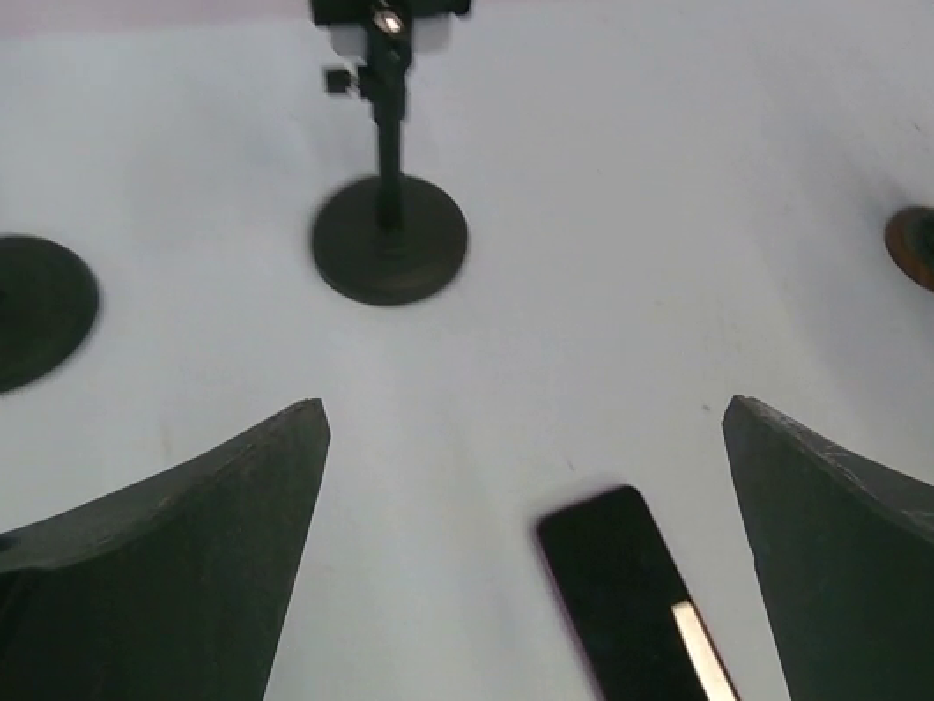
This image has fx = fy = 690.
In this image, should the gripper shift left or right to widen the gap between itself and the clamp stand seen at 392,231? right
Is the gripper's fingertip position short of the clamp stand seen at 392,231 after moving 20 cm forward? Reply YES or NO. YES
